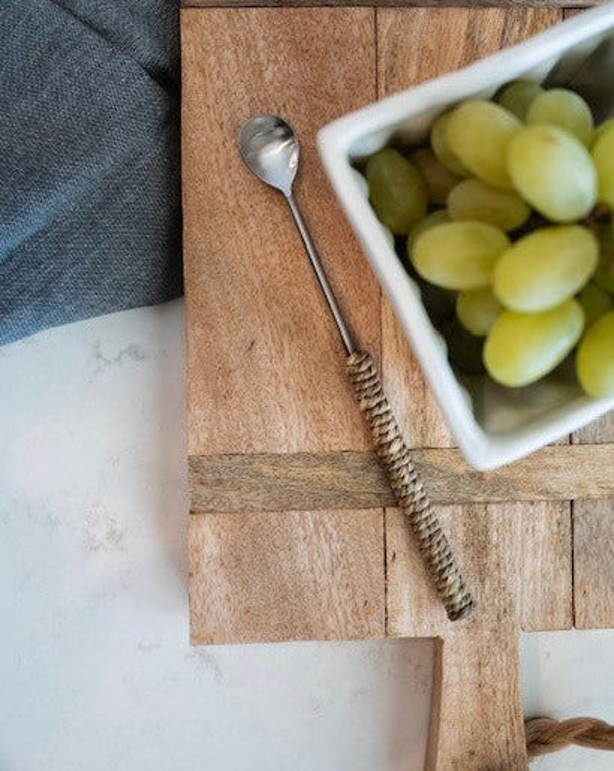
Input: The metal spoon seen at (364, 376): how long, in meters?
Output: 0.171
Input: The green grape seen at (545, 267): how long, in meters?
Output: 0.028
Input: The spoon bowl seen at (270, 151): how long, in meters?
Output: 0.027
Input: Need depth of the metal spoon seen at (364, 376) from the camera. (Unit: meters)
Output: 0.482
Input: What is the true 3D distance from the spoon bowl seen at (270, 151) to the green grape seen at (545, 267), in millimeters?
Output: 137
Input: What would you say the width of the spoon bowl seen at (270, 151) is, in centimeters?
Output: 1.8
